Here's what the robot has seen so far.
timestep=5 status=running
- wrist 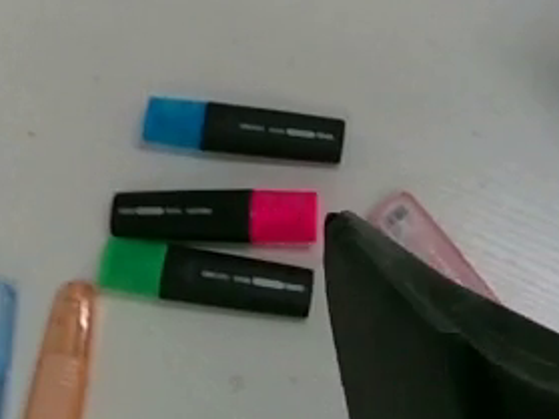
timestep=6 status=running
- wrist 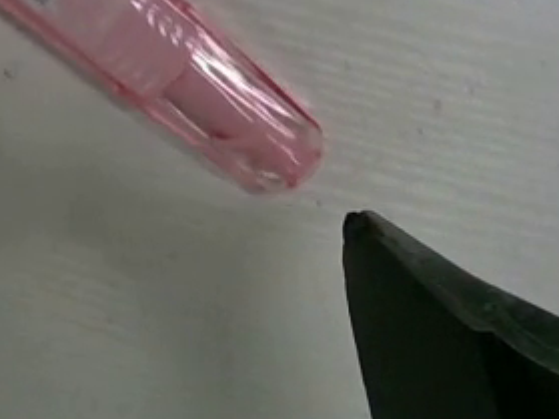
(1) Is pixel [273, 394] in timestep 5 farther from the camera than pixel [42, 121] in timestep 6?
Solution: yes
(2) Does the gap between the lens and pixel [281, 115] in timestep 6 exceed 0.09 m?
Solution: yes
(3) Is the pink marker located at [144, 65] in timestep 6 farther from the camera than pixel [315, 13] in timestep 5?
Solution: no
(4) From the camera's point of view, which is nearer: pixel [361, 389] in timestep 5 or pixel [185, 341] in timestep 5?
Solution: pixel [361, 389] in timestep 5
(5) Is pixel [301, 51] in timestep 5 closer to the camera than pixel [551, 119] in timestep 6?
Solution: no
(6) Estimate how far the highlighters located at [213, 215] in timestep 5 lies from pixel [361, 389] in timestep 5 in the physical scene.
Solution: 0.273 m
